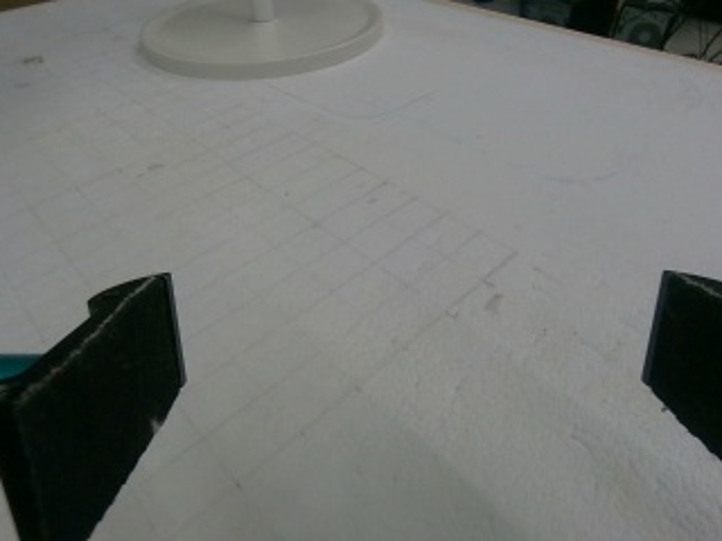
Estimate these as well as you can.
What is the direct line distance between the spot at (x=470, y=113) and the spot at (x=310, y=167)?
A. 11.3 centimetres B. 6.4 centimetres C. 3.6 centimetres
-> A
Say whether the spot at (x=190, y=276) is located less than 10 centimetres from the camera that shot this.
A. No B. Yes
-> A
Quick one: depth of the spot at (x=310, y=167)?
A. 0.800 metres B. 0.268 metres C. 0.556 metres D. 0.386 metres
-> B
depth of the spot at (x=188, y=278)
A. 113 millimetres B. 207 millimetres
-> B
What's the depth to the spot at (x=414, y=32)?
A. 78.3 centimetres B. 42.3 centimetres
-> B
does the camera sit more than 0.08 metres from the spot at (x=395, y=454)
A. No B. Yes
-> B
